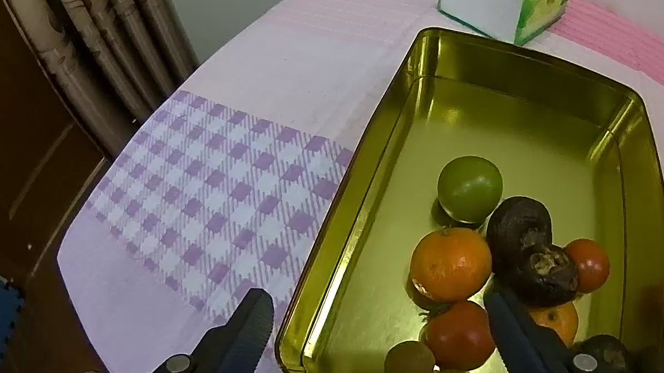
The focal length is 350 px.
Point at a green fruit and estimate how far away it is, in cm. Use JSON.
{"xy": [471, 184], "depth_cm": 17.8}
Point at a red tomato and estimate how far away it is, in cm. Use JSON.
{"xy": [592, 262], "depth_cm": 15.8}
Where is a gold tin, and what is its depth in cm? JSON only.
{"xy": [567, 136], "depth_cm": 23.2}
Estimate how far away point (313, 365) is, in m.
0.161
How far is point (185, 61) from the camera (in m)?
0.903
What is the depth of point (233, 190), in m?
0.218
